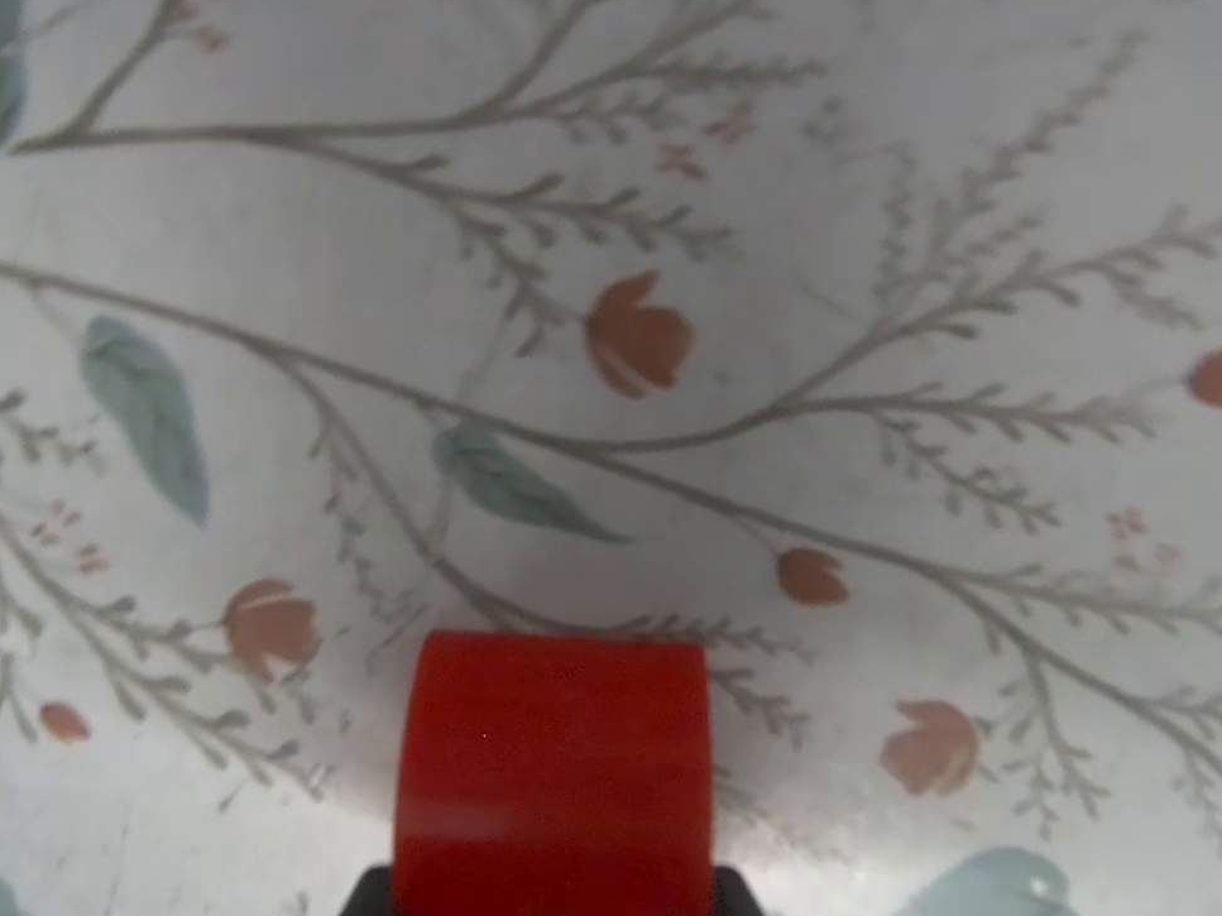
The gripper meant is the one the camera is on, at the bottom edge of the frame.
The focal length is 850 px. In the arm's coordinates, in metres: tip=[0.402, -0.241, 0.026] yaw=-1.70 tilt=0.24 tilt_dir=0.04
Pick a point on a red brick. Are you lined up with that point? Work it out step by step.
Red brick: at (554, 786)
Going straight down, the gripper lands at: (542, 908)
Offset right in the picture ≈ 0.002 m
Offset up in the picture ≈ 0.019 m
Picture right, in the arm's axes = (cos(yaw), sin(yaw)) = (cos(-1.70), sin(-1.70)) = (-0.129, -0.992)
Picture up, in the arm's axes = (-sin(yaw), cos(yaw)) = (0.992, -0.129)
Move = offset right * picture right + offset up * picture up = 0.002 * (-0.129, -0.992) + 0.019 * (0.992, -0.129) = (0.019, -0.004) m
Goal = tip + move = (0.402, -0.241) + (0.019, -0.004) = (0.421, -0.245) m
Length of the move = sqrt(0.019^2 + (-0.004)^2) = 0.019 m
Lined up (within 0.02 m)? 0.019 < 0.02, so yes
